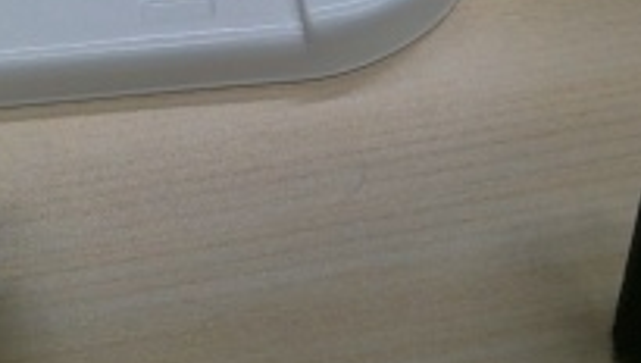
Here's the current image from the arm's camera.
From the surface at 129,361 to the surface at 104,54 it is 5cm.
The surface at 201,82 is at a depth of 11cm.
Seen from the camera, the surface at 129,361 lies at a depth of 10cm.
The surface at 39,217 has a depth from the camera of 10cm.
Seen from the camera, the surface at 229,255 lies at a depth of 10cm.
